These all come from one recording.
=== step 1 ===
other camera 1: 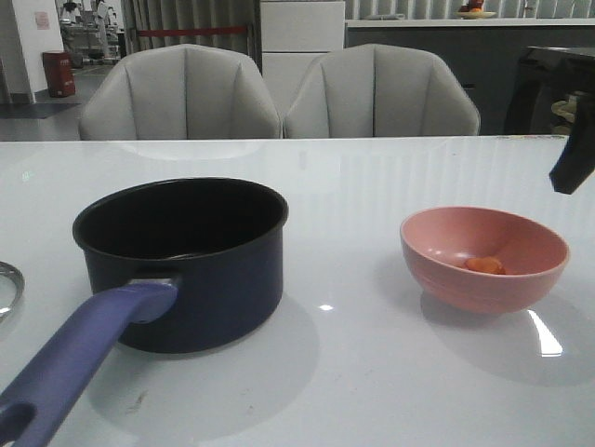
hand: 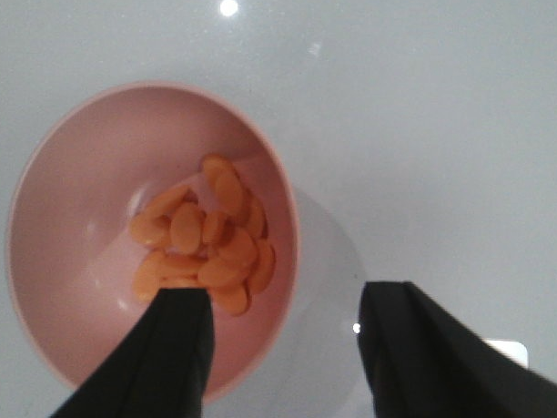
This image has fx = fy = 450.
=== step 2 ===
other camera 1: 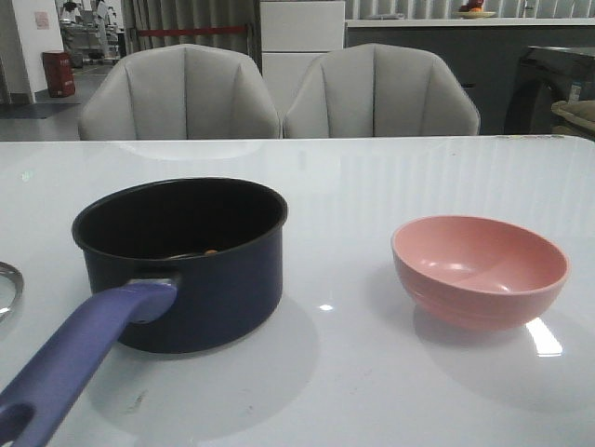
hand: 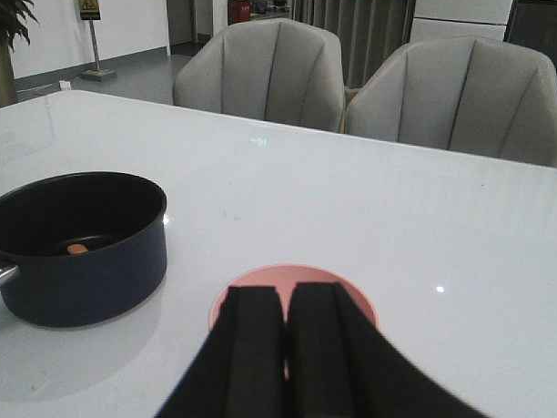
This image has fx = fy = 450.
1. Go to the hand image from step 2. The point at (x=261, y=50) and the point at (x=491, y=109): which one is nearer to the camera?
the point at (x=491, y=109)
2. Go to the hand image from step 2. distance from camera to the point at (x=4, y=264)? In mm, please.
371 millimeters
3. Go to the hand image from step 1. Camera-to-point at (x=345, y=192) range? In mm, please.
231 millimeters
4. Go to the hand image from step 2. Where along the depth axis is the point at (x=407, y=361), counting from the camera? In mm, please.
82 millimeters
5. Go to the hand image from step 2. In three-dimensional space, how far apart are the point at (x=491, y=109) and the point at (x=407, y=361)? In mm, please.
1092 millimeters
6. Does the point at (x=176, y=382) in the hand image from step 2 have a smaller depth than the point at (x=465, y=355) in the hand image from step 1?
nope
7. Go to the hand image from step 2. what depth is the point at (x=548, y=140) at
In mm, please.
929 millimeters
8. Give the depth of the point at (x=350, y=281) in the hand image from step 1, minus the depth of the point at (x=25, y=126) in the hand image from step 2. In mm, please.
-660 millimeters
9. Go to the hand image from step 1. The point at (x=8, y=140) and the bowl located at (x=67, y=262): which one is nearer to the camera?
the bowl located at (x=67, y=262)
